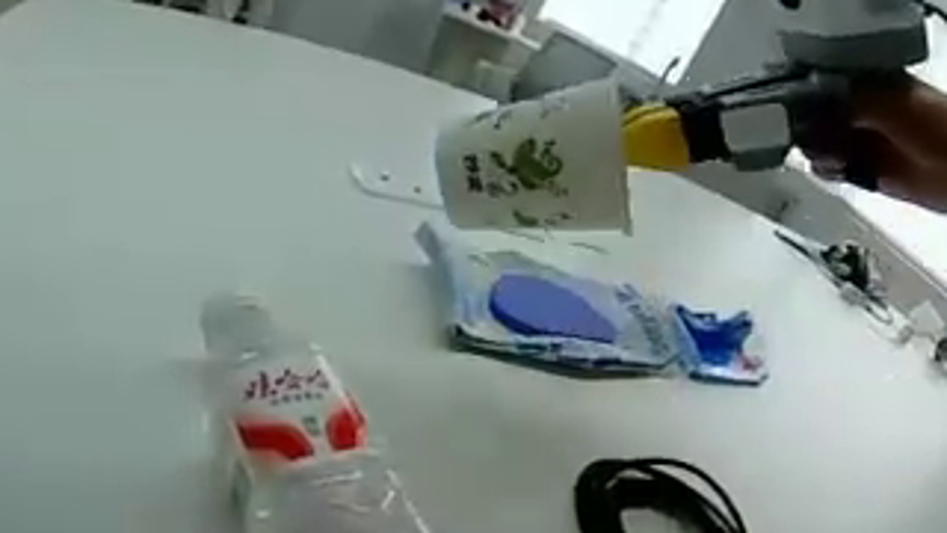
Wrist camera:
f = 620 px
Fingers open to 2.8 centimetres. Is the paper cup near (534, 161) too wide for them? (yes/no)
Yes
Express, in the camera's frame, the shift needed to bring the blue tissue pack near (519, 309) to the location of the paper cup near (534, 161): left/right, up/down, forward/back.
Right 0.6 centimetres, up 5.2 centimetres and back 17.3 centimetres
